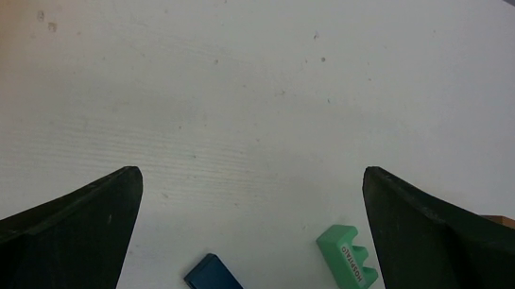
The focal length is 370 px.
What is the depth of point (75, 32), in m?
0.287
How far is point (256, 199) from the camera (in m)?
0.344
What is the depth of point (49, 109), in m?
0.269
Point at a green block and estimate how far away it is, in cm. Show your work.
Pixel: (345, 258)
Endpoints: (330, 268), (367, 249)
Apparent size = √((367 - 330)² + (268 - 249)²) = 42 px
Actual size ≈ 4.1 cm
Distance = focal length × actual size / apparent size = 370 × 4.1 / 42 = 36.1 cm
